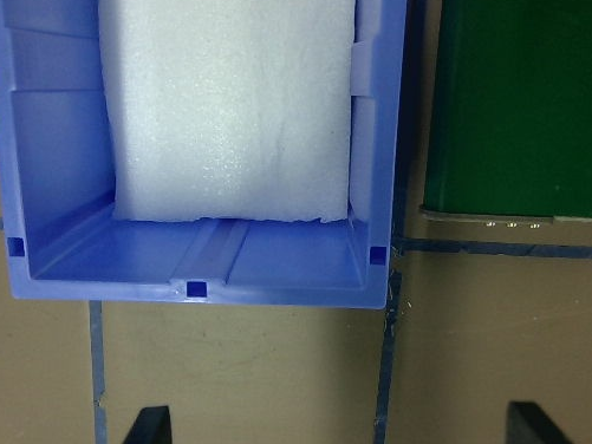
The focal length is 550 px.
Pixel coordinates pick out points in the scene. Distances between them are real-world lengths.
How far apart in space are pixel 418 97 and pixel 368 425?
0.273 m

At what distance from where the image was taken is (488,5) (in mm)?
313

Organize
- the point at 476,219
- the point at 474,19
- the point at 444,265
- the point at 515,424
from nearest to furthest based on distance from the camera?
1. the point at 515,424
2. the point at 474,19
3. the point at 476,219
4. the point at 444,265

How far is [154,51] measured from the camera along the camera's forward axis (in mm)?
358

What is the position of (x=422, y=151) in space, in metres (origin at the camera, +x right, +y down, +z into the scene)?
(0.093, -0.052, 0.406)

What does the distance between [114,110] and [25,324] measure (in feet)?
0.669

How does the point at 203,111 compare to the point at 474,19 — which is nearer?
the point at 474,19

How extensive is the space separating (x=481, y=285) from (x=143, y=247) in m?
0.260

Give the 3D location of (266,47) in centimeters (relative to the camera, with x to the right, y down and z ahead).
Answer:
(-1.9, -11.4, 35.7)

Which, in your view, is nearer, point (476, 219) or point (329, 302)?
point (329, 302)

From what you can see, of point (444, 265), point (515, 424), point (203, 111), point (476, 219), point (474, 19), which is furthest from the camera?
point (444, 265)

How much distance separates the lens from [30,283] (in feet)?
0.948

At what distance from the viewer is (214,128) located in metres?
0.370

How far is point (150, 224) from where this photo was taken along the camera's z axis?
38.3 centimetres

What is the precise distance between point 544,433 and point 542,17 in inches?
10.41

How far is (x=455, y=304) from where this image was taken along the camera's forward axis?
1.433 feet

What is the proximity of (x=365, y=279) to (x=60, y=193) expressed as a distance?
18.3 centimetres

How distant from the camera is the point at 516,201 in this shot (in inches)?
13.39

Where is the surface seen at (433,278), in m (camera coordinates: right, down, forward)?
(0.108, 0.044, 0.432)

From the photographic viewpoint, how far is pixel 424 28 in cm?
38.4

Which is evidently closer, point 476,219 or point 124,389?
point 476,219

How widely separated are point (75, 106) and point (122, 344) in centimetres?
20.7

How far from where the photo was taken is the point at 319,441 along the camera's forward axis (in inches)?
18.50
